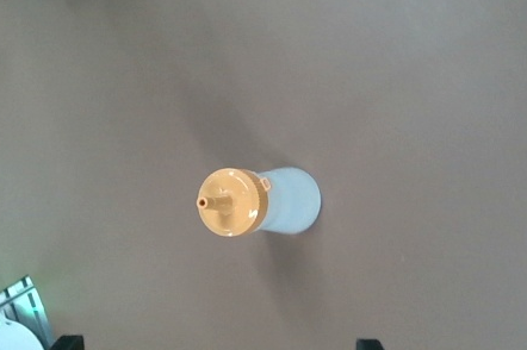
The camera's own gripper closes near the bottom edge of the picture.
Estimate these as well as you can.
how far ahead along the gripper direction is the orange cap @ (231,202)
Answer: 19 cm
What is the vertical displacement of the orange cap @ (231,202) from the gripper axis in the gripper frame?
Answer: Up: 2 cm
